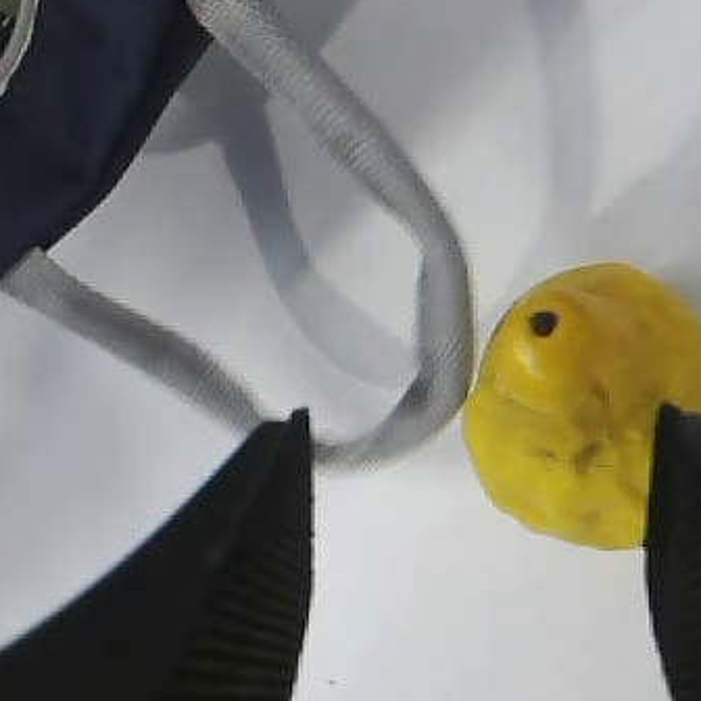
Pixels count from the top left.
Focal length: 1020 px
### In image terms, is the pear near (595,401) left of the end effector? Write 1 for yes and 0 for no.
0

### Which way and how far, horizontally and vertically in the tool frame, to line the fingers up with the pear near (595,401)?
3.1 cm right and 5.6 cm down

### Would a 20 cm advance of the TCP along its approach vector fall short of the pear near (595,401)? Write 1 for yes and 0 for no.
0

